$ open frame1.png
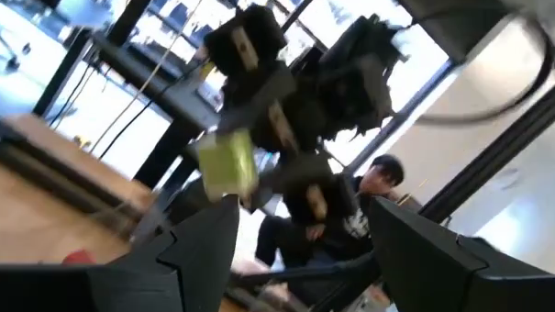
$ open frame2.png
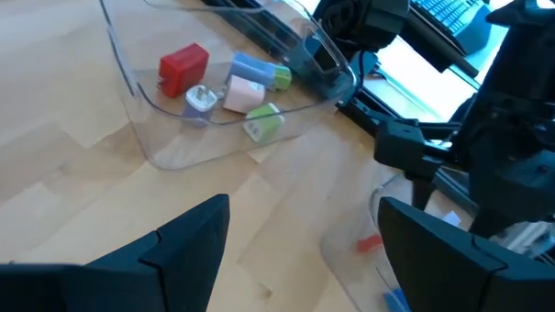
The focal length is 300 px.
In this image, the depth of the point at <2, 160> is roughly 260mm.
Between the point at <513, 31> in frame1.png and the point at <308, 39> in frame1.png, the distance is 1897mm.
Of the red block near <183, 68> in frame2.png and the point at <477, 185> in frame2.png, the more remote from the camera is the red block near <183, 68> in frame2.png.
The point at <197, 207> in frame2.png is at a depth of 91mm.
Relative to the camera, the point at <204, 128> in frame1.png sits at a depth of 894mm.
